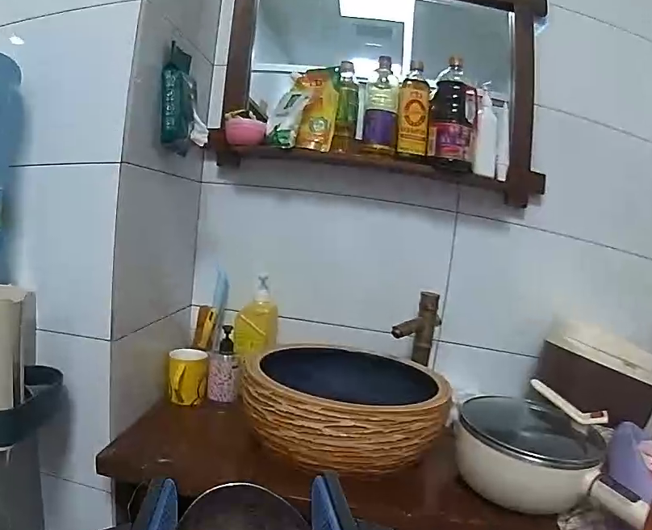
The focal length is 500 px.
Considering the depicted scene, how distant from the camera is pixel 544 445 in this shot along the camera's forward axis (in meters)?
0.698

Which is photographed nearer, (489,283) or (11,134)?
(11,134)

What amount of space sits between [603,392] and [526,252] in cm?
37.7

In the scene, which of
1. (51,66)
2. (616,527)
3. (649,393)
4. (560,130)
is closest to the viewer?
(616,527)

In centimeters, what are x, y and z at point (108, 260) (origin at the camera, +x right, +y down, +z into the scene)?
(-35.2, -1.6, 75.6)

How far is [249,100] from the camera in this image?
1.123 m

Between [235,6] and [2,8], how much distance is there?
0.539 m

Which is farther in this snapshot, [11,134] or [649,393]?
[649,393]

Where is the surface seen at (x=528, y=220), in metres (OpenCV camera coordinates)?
(0.479, -0.119, 1.102)

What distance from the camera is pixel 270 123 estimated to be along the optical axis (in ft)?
3.428

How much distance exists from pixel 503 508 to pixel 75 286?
0.818 metres

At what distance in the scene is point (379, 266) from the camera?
3.702ft

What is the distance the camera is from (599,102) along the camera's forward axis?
3.499 feet

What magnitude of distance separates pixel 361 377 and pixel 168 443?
42.4 cm

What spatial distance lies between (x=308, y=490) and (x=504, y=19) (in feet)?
3.736

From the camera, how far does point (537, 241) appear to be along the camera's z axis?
3.619 feet

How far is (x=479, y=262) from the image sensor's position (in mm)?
1114

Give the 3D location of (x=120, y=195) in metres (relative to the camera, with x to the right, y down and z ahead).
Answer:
(-0.326, -0.123, 0.753)

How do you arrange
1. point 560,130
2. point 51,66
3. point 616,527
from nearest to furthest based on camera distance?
point 616,527
point 51,66
point 560,130

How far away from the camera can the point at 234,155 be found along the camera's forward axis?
3.610 feet

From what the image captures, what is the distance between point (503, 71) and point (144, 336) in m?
1.011

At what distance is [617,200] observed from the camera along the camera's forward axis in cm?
108.1

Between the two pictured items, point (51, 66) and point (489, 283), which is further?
point (489, 283)
